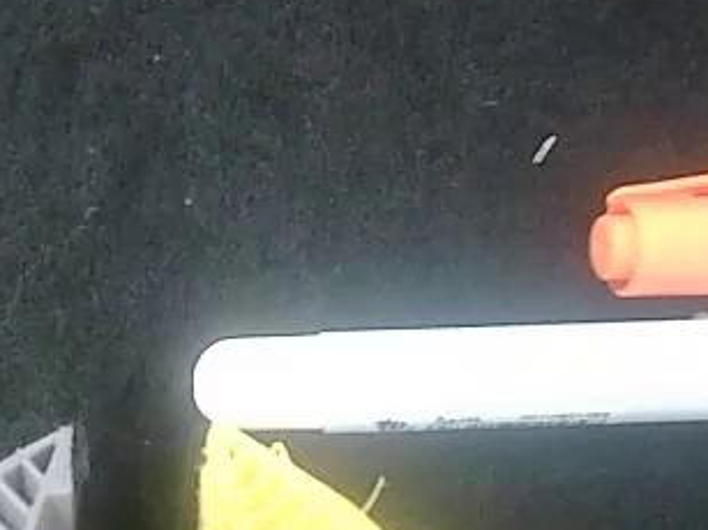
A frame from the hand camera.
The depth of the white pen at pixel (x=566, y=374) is 14.8 centimetres.
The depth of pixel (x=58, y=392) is 15.8 centimetres.
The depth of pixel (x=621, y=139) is 17.4 centimetres.
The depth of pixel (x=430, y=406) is 15.0 centimetres.
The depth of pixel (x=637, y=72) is 17.7 centimetres.
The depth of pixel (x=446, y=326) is 16.3 centimetres.
